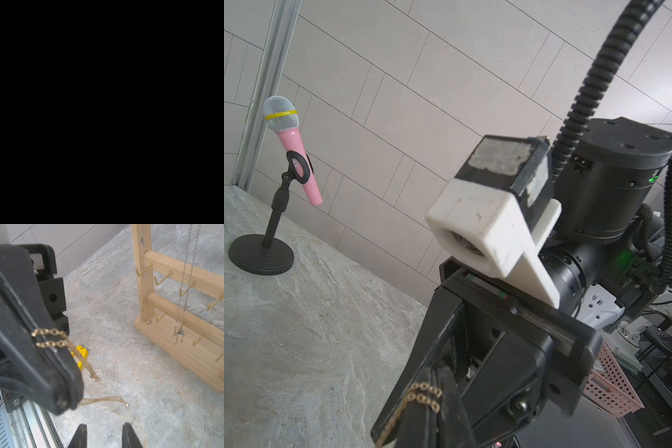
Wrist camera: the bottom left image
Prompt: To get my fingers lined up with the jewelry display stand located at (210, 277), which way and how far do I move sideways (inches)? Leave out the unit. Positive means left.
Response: -5.7

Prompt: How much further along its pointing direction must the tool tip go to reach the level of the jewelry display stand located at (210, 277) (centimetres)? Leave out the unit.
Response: 16.2

